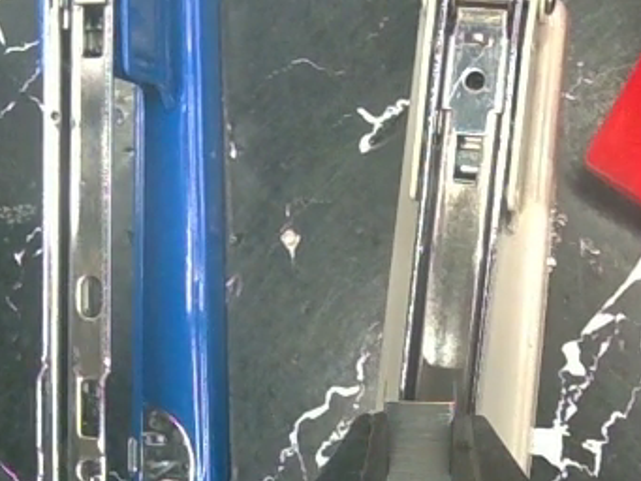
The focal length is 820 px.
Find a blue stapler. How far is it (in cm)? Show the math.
Pixel: (130, 53)
Edges: (44, 192), (222, 191)
Size in pixels = √((222 − 44)² + (192 − 191)²) = 178 px
Actual size ≈ 3.9 cm
Depth = focal length × actual size ÷ size in pixels = 820 × 3.9 ÷ 178 = 18.0 cm
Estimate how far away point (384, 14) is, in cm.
18.4
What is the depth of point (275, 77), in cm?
19.0
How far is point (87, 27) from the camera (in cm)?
16.8
